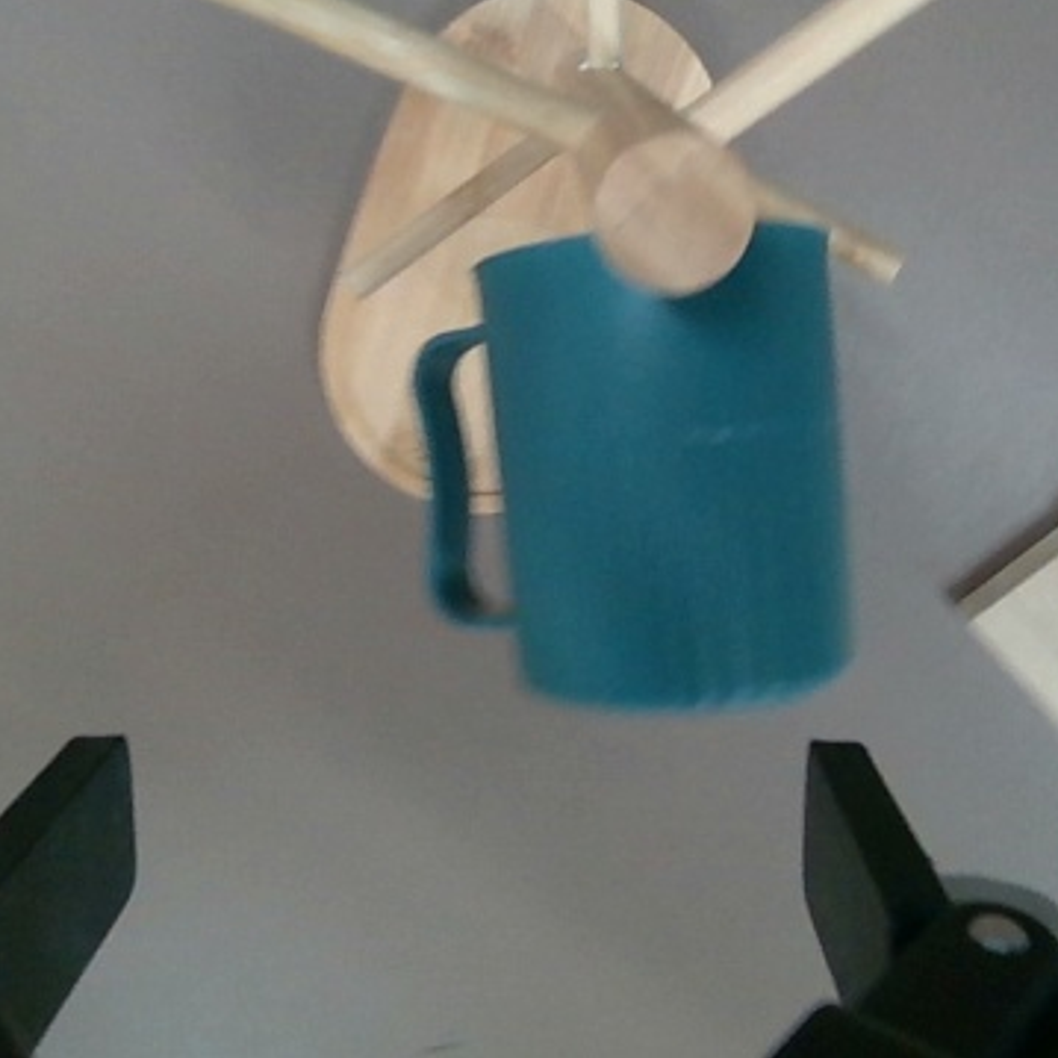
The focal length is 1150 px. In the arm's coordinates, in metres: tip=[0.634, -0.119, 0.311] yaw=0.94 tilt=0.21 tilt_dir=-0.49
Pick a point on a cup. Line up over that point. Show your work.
Cup: pixel (664, 467)
Going straight down, the gripper lands at: (481, 461)
Offset right in the image ≈ 0.037 m
Offset up in the image ≈ 0.026 m
Image right, in the arm's axes = (cos(yaw), sin(yaw)) = (cos(0.94), sin(0.94)) = (0.590, 0.808)
Image up, in the arm's axes = (-sin(yaw), cos(yaw)) = (-0.808, 0.590)
Move = offset right · image right + offset up · image up = 0.037 · (0.590, 0.808) + 0.026 · (-0.808, 0.590) = (0.001, 0.045) m
Goal = tip + move = (0.634, -0.119) + (0.001, 0.045) = (0.635, -0.074) m
Length of the move = √(0.001² + 0.045²) = 0.045 m
Already lined up (within 0.02 m)? 0.045 ≥ 0.02, so no
